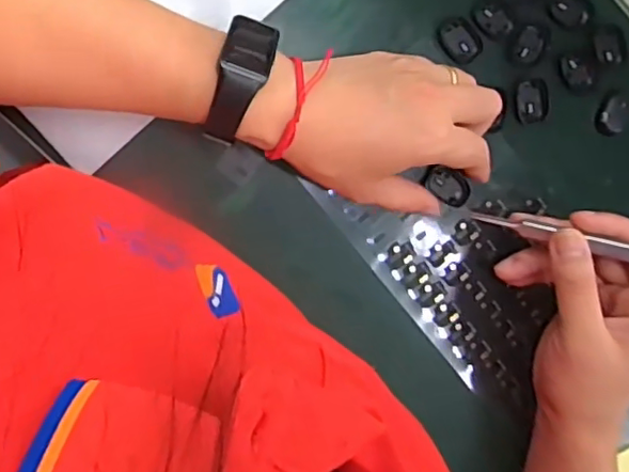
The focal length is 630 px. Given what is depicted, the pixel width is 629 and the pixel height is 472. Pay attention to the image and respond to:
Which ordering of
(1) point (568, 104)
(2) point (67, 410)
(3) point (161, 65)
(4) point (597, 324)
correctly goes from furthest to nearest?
(1) point (568, 104)
(4) point (597, 324)
(3) point (161, 65)
(2) point (67, 410)

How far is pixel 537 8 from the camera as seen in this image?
1.234 ft

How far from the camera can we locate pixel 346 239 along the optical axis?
1.246ft

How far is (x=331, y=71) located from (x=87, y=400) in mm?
202

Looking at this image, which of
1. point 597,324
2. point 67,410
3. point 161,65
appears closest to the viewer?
point 67,410

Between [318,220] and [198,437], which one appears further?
[318,220]

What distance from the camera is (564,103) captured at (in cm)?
39.3

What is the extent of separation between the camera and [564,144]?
0.405m

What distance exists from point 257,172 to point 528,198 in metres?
0.169

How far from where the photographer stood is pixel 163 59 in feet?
0.886

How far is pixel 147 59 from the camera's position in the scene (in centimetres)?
26.8

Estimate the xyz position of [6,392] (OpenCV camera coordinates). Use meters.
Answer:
(-0.075, 0.038, 0.151)

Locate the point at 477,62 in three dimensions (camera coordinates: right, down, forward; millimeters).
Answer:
(94, -102, 373)

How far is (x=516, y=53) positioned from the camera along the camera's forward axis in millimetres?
380

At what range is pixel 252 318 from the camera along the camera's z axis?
0.277 meters

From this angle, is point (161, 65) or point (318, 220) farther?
point (318, 220)

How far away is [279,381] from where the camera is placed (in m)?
0.209

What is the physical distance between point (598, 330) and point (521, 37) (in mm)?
166

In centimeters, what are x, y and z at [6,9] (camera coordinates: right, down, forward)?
(-13.2, -9.7, 24.3)

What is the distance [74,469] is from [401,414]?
0.216 metres

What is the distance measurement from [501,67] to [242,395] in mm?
268

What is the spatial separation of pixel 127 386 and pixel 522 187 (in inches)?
11.74
